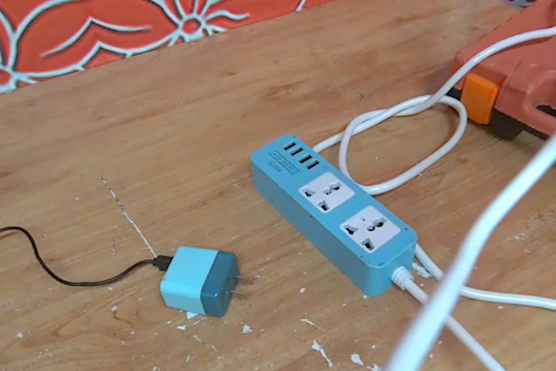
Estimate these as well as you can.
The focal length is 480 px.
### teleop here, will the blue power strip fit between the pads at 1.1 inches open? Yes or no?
no

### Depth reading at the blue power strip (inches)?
15.1

